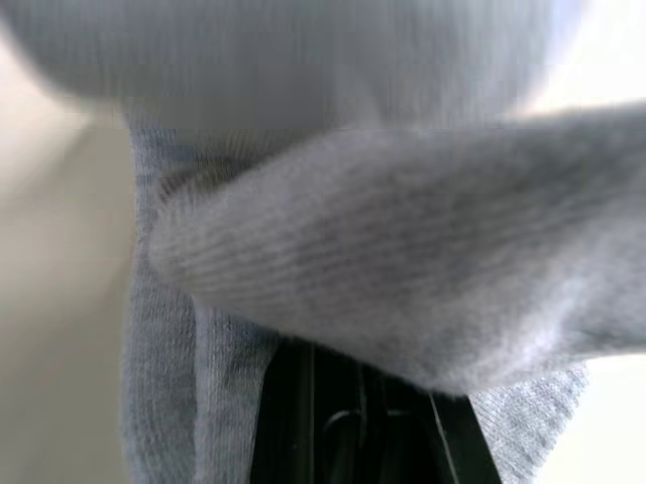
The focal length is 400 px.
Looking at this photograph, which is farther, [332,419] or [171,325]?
[171,325]

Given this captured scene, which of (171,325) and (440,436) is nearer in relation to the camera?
(440,436)

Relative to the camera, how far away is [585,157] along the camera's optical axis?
0.237ft

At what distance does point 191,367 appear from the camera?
0.08 m

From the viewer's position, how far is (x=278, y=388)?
0.197 feet

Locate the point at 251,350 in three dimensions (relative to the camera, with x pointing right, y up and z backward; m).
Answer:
(-0.014, -0.021, -0.076)

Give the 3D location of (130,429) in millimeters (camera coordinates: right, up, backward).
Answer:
(-36, -35, -72)

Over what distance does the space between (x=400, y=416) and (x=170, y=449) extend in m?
0.05

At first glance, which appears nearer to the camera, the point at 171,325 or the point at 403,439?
the point at 403,439

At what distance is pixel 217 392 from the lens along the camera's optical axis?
3.00 inches

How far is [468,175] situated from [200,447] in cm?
7.1

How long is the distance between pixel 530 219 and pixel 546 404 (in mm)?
40

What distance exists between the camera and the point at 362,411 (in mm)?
58

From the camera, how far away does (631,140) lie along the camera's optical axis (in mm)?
71

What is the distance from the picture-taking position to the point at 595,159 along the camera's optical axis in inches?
2.83

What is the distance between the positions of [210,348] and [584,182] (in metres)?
0.08

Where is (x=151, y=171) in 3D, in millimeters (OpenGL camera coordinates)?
(-36, 14, -83)

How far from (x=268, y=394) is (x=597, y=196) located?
68 mm

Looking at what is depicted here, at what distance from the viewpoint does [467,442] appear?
5.4 cm

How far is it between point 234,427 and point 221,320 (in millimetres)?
20

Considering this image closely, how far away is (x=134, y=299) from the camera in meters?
0.08
